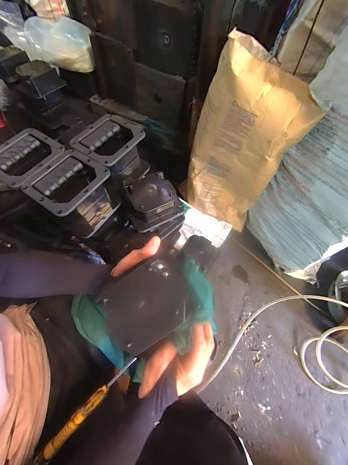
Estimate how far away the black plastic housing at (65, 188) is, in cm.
46.3
